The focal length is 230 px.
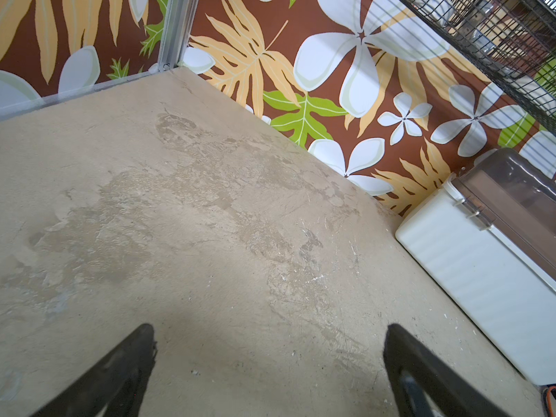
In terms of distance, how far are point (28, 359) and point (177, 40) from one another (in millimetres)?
530

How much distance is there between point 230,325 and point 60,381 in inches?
4.54

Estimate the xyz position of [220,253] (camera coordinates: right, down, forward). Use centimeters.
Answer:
(-6.3, 4.6, 25.1)

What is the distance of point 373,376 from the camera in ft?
0.850

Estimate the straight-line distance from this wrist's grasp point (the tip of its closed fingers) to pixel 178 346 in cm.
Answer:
12.4

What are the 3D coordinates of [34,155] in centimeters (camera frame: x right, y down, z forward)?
(-22.8, -4.6, 20.9)

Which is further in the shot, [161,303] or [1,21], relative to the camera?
[1,21]

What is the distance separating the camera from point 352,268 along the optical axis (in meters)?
0.358

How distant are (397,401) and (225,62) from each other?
1.898 ft

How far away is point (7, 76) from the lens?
0.252 m

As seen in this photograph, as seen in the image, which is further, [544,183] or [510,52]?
[510,52]

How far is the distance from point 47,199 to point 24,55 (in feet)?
0.643

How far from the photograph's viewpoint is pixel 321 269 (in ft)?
1.049

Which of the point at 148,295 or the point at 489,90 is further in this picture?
the point at 489,90

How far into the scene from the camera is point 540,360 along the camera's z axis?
15.25 inches

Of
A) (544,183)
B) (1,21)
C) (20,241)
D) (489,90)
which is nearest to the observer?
(20,241)

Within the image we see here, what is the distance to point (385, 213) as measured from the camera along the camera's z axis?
1.786ft

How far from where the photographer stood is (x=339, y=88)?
0.492 meters

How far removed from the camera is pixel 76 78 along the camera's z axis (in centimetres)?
33.5

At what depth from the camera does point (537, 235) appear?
1.192 ft

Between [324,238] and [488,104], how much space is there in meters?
0.415

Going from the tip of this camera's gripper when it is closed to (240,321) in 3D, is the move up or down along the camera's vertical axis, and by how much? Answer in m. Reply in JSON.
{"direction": "down", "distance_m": 0.049}

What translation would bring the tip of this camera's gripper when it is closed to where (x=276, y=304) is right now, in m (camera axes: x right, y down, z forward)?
(0.002, 0.046, 0.156)

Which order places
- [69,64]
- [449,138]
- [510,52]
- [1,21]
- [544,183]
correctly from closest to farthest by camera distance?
[1,21] < [69,64] < [544,183] < [510,52] < [449,138]

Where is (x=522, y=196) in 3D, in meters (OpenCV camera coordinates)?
(0.367, -0.017, 0.364)

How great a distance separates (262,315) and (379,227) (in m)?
0.342

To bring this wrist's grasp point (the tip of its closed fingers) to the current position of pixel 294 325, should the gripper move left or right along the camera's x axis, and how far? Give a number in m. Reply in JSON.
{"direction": "right", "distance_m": 0.021}
